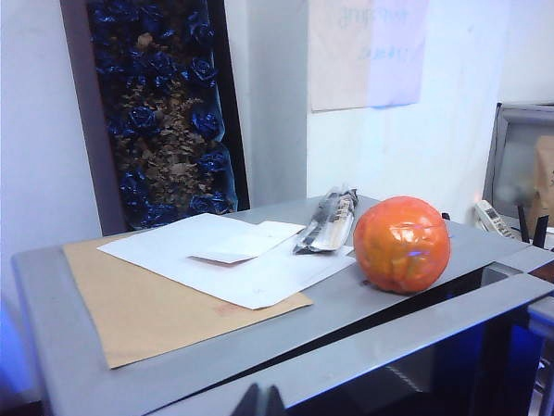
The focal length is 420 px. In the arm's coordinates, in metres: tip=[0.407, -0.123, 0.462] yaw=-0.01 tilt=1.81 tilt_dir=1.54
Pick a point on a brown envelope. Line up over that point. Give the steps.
Brown envelope: at (146, 315)
Spot straight below the gripper: below the image
Offset right in the image: about -0.107 m
Offset up in the image: about 0.189 m
Image right, in the arm's axes = (cos(yaw), sin(yaw)) = (cos(-0.01), sin(-0.01)) = (1.000, -0.010)
Image up, in the arm's axes = (-sin(yaw), cos(yaw)) = (0.010, 1.000)
Move = offset right * image right + offset up * image up = -0.107 * (1.000, -0.010) + 0.189 * (0.010, 1.000) = (-0.105, 0.190) m
Goal = tip + move = (0.407, -0.123) + (-0.105, 0.190) = (0.302, 0.067) m
Distance to move = sqrt((-0.105)^2 + 0.190^2) = 0.217 m
Lined up already (within 0.02 m)? 0.217 >= 0.02, so no
